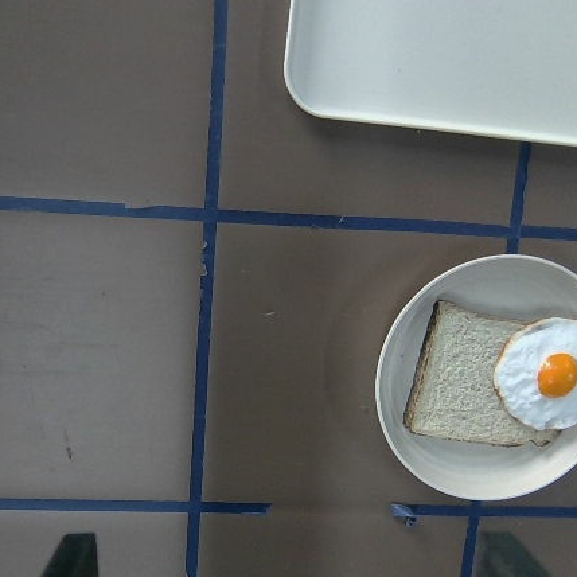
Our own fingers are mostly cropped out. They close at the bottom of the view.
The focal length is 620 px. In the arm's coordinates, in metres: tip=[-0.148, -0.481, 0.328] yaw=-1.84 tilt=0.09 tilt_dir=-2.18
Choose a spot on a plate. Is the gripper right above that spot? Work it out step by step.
Plate: at (523, 288)
Where the gripper would land: (217, 338)
Gap right in the image ~ 0.242 m
Gap up in the image ~ 0.034 m
Image right, in the arm's axes = (cos(yaw), sin(yaw)) = (cos(-1.84), sin(-1.84)) = (-0.266, -0.964)
Image up, in the arm's axes = (-sin(yaw), cos(yaw)) = (0.964, -0.266)
Move = gap right * image right + gap up * image up = 0.242 * (-0.266, -0.964) + 0.034 * (0.964, -0.266) = (-0.032, -0.242) m
Goal = tip + move = (-0.148, -0.481) + (-0.032, -0.242) = (-0.180, -0.723) m
Length of the move = sqrt((-0.032)**2 + (-0.242)**2) = 0.244 m
Lined up (within 0.02 m)? 0.244 >= 0.02, so no
